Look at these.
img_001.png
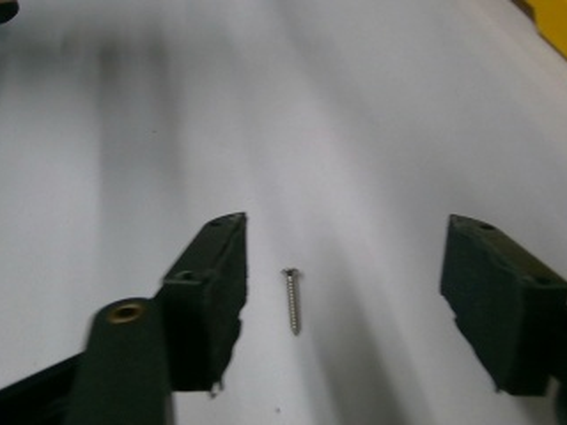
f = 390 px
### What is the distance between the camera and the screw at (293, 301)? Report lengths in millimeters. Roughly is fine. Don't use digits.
one hundred fifty-one millimetres

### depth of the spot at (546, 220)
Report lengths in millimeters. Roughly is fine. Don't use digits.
one hundred forty-five millimetres

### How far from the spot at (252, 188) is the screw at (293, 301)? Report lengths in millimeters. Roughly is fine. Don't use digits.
sixty millimetres

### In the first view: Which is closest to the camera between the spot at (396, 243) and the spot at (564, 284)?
the spot at (564, 284)

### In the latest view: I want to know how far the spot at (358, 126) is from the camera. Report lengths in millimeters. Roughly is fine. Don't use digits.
one hundred eighty-nine millimetres

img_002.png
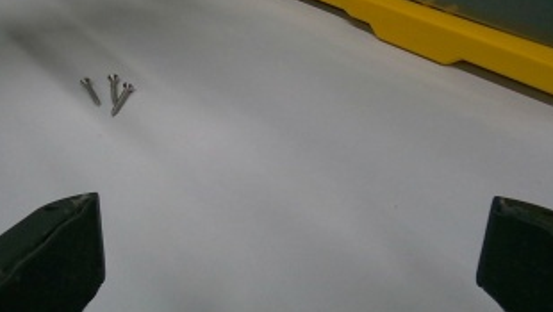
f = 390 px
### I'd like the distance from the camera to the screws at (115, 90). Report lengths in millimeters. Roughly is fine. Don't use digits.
two hundred forty-five millimetres

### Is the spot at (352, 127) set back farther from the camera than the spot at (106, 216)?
yes

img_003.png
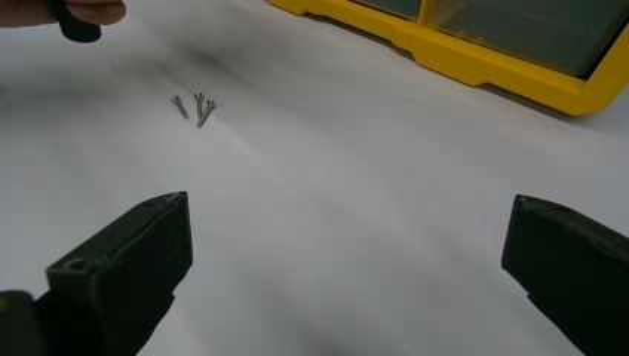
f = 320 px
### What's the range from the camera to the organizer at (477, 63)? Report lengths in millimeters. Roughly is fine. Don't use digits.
two hundred thirty millimetres

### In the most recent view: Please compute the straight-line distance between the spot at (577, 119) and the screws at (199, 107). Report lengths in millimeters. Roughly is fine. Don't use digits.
two hundred sixty-seven millimetres

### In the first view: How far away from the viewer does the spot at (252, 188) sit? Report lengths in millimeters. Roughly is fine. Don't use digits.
one hundred eighty-four millimetres

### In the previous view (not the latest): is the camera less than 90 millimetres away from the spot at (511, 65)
no

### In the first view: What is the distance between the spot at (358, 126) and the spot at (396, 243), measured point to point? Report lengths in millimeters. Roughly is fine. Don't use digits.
sixty-five millimetres

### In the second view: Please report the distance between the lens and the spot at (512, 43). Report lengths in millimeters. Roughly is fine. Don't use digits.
two hundred twenty-five millimetres

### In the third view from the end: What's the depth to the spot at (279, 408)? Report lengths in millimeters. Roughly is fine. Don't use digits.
one hundred thirty-five millimetres

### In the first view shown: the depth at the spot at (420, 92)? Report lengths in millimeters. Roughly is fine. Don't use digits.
one hundred ninety-one millimetres

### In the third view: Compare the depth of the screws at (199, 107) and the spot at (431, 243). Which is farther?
the screws at (199, 107)

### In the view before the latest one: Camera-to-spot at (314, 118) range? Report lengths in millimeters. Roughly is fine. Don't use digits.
two hundred twenty-four millimetres

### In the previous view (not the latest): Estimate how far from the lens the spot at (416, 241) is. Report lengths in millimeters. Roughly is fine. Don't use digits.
one hundred seventy millimetres

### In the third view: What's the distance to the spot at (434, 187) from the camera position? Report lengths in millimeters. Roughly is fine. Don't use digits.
one hundred eighty-eight millimetres

